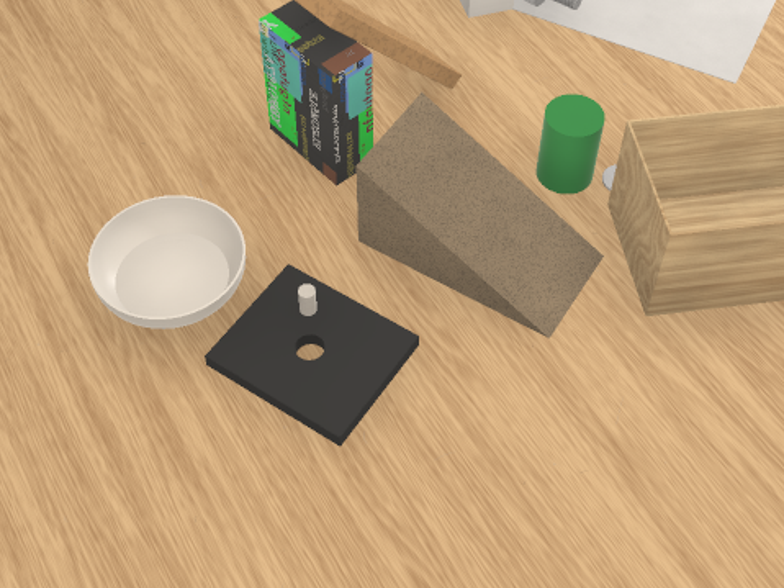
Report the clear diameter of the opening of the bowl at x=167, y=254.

Roughly 8.8 centimeters

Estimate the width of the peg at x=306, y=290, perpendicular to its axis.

Roughly 1.0 centimeters

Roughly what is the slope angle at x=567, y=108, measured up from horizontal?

Roughly 0 deg

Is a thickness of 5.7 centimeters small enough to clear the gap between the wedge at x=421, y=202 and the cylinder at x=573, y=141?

No

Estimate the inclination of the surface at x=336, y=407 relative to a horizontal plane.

Roughly 0 deg

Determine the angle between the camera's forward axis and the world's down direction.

Roughly 36 deg

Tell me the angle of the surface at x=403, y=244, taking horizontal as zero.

Roughly 90 deg

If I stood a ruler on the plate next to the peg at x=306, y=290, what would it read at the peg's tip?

Roughly 1.8 centimeters

